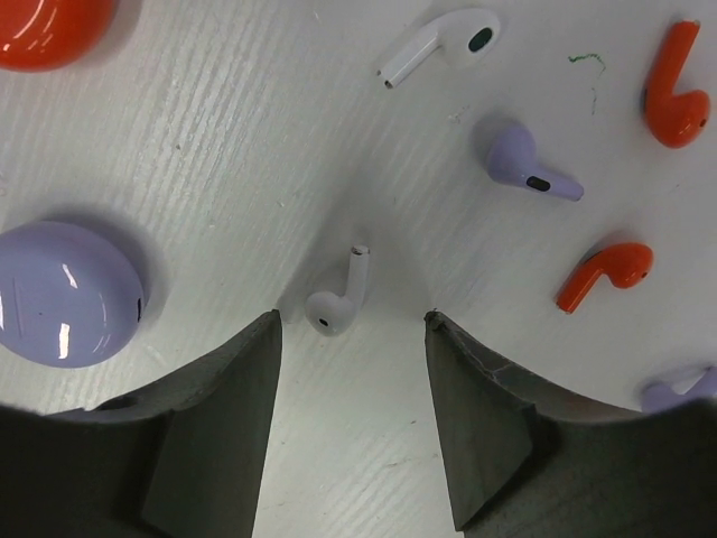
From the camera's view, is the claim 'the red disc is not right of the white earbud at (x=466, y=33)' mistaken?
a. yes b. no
b.
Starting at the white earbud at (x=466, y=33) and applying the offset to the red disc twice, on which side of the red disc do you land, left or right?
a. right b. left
b.
